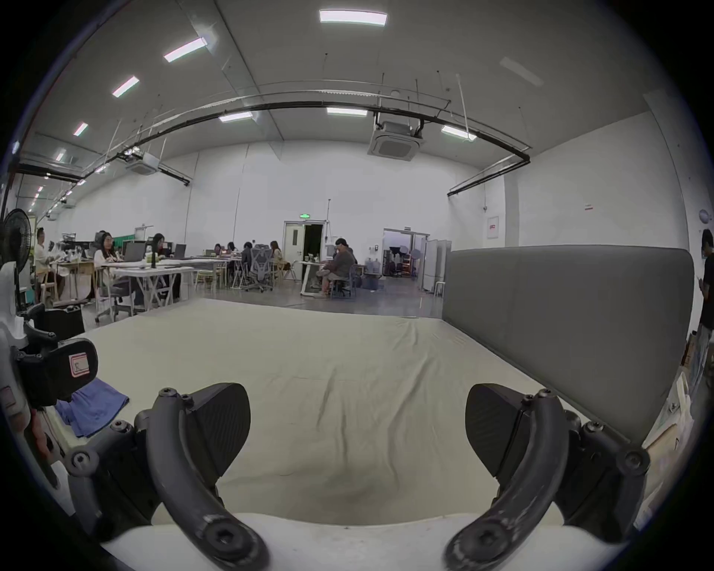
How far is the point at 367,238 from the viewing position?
7212 millimetres

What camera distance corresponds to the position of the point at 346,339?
3.252 feet

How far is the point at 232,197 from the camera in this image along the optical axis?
6523 millimetres

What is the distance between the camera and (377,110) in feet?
9.758

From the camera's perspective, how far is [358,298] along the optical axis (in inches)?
196.19

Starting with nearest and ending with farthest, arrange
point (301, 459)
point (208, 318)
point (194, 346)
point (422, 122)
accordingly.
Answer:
1. point (301, 459)
2. point (194, 346)
3. point (208, 318)
4. point (422, 122)

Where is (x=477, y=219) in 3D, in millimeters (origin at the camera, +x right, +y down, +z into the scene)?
(4898, -2687, 7414)

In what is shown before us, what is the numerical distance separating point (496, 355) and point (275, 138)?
7.945 metres

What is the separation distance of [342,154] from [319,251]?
12.053ft

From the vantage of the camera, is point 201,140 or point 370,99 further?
point 201,140

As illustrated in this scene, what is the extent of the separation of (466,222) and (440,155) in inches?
111.91

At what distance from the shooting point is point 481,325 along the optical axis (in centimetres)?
97.4

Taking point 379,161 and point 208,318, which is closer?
point 208,318

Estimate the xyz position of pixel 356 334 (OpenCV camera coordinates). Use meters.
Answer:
(-0.003, 0.250, 1.063)

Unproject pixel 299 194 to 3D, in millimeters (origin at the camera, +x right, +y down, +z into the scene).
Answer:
(-2025, -3193, 6792)

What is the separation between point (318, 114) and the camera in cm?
497.7

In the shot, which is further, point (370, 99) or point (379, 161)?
point (379, 161)

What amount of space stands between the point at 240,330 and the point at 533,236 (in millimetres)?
8304

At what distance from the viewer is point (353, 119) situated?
5256 mm

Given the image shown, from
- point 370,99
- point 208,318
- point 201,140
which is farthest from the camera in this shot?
point 201,140

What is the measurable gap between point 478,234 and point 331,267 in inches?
257.68

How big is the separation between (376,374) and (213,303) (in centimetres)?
133.7

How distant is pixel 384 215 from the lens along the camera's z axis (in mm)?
7160
